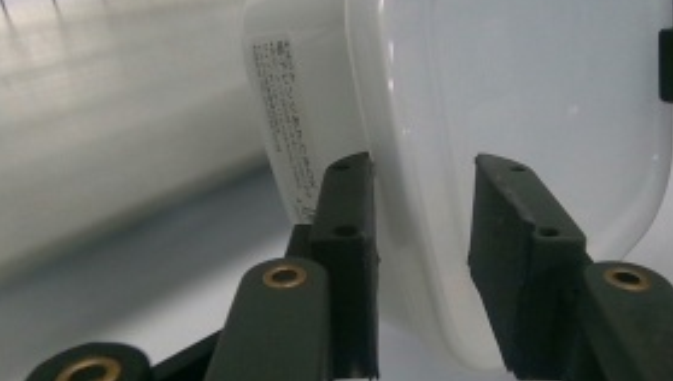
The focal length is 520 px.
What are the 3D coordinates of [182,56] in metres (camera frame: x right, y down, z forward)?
(-0.087, -0.076, 0.309)

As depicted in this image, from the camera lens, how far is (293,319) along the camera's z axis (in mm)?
65

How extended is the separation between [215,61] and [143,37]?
0.042m

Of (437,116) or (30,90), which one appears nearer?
(437,116)

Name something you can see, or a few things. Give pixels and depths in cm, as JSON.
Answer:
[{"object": "container", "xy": [505, 104], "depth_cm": 13.5}]

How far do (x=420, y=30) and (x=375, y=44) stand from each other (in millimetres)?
11

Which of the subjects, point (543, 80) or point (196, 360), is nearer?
point (196, 360)

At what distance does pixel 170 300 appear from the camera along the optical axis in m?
0.229

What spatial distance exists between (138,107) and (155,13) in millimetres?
84

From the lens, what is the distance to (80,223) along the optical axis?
0.227 m

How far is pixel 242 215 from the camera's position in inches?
10.40

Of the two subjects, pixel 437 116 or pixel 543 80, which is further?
pixel 543 80

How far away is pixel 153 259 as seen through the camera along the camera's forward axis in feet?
0.787

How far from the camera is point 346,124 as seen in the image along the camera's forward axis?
12.1cm

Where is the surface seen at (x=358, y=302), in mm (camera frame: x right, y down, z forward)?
(4, 17, 81)

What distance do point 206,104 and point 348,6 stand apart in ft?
0.642

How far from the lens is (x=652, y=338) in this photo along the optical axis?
0.057m

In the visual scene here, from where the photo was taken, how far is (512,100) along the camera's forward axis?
0.137m
